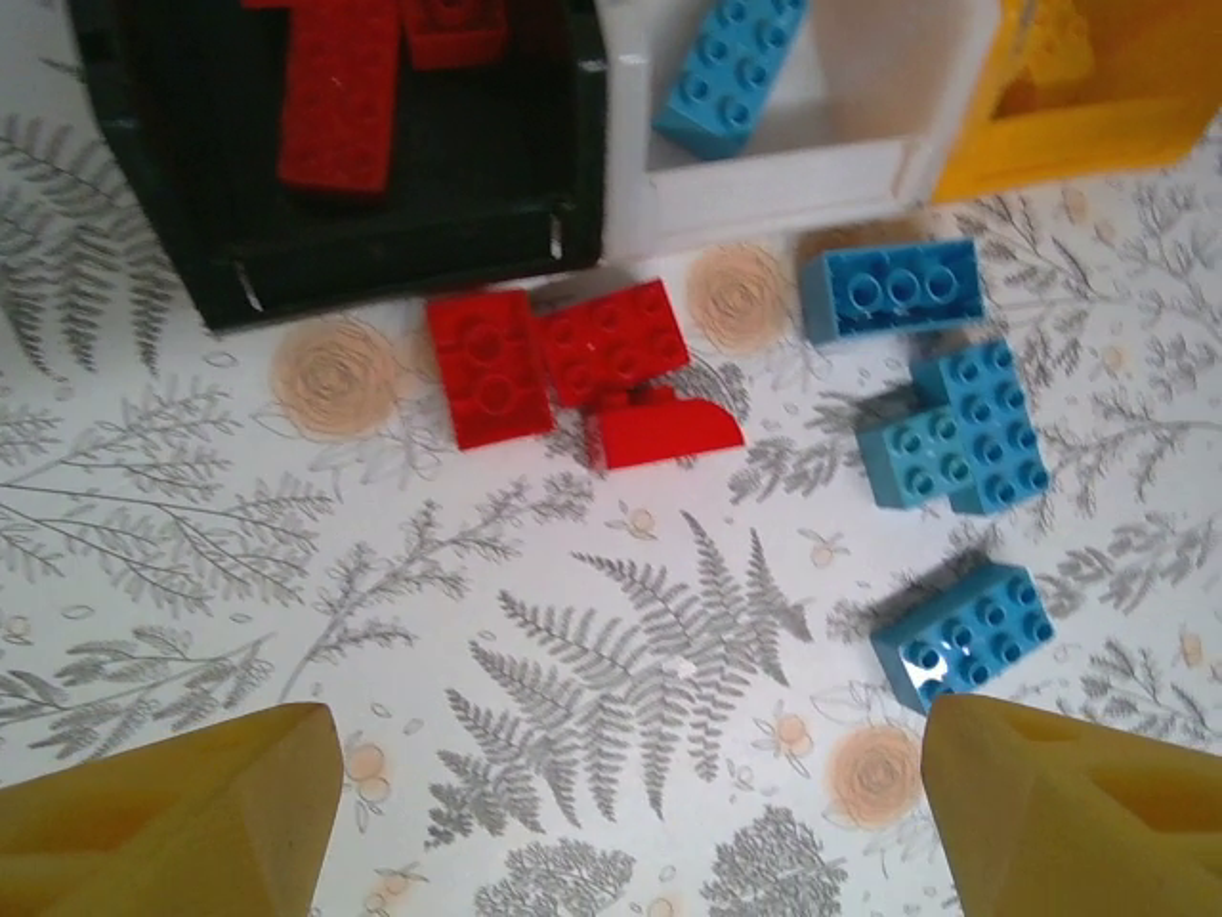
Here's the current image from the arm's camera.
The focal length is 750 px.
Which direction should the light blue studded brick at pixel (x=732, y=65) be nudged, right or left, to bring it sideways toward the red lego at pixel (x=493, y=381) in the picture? Left
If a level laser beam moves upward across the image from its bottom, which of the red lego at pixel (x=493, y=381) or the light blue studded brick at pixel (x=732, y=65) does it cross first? The red lego
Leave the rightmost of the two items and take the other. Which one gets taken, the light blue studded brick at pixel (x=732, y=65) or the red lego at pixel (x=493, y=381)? The red lego
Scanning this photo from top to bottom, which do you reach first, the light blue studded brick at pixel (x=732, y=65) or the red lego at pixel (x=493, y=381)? The light blue studded brick
